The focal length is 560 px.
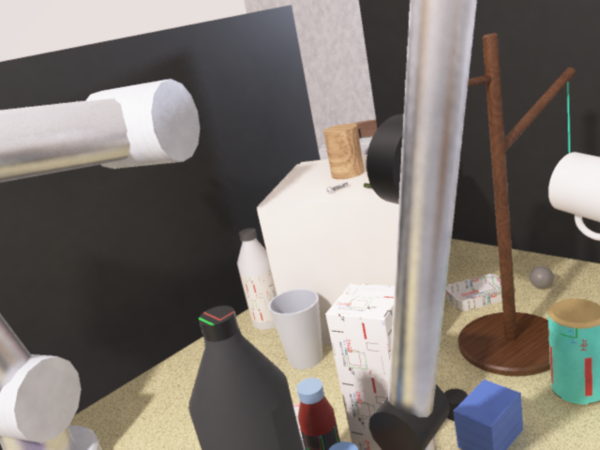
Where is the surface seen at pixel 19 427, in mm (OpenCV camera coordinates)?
(-331, 239, 659)

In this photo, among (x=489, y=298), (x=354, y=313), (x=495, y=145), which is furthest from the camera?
(x=489, y=298)

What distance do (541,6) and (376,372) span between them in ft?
2.381

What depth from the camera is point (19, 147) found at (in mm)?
610

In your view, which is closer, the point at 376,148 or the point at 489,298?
the point at 376,148

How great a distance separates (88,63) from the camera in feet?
3.373

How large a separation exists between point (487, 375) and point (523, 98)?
0.544m

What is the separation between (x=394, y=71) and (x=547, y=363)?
2.358 feet

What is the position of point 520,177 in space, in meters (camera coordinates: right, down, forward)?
(0.442, -0.095, 1.126)

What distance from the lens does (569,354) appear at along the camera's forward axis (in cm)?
69.0

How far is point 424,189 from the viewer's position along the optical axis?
0.413 m

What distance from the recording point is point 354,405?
67.0cm

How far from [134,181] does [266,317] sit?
38.4 centimetres

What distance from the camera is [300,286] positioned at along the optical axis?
36.25 inches

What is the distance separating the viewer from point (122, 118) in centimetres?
68.1

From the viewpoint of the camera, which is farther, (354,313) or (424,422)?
(354,313)

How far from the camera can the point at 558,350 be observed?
70.1 centimetres

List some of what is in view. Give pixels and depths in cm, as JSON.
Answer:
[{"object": "mug", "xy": [594, 190], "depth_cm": 77.3}, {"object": "bottle", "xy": [256, 278], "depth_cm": 100.0}, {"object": "block", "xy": [488, 418], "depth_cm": 64.3}]
